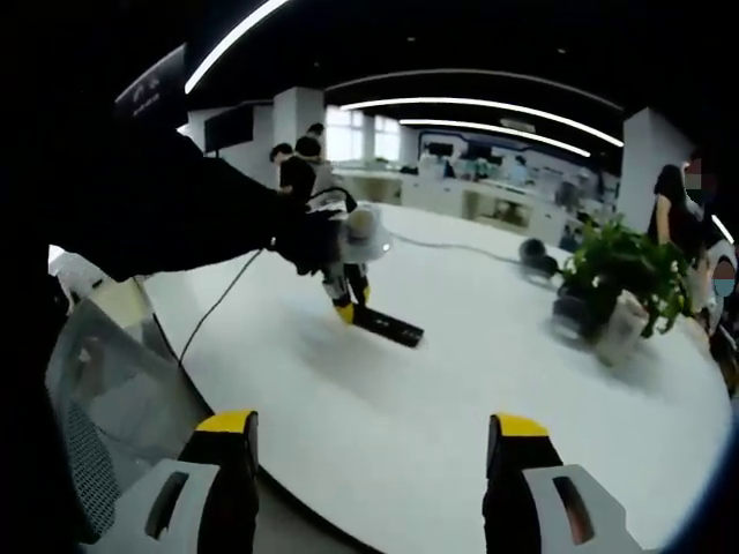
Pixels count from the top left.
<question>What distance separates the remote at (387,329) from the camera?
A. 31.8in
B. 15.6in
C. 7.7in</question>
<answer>B.</answer>
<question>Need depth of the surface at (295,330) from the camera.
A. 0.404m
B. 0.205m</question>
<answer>A.</answer>
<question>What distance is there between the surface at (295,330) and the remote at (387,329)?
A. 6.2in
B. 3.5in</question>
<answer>A.</answer>
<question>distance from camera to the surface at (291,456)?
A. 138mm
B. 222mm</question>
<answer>B.</answer>
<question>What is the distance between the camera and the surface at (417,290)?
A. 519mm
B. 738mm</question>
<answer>A.</answer>
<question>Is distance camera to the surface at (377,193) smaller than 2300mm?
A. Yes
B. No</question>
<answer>B.</answer>
